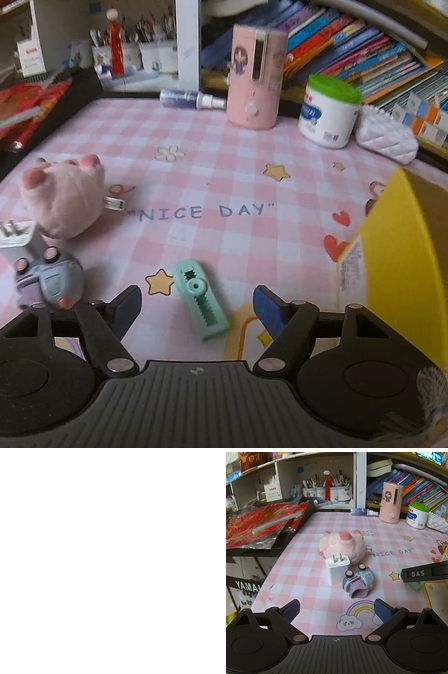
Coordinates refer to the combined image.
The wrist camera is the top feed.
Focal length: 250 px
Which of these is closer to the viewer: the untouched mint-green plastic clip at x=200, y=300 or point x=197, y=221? untouched mint-green plastic clip at x=200, y=300
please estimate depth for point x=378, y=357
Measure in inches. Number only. 2.2
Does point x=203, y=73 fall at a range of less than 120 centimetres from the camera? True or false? true
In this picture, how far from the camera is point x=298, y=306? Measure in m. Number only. 0.098
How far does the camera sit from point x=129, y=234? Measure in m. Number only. 0.241
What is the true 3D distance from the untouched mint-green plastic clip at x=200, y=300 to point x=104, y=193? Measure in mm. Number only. 135
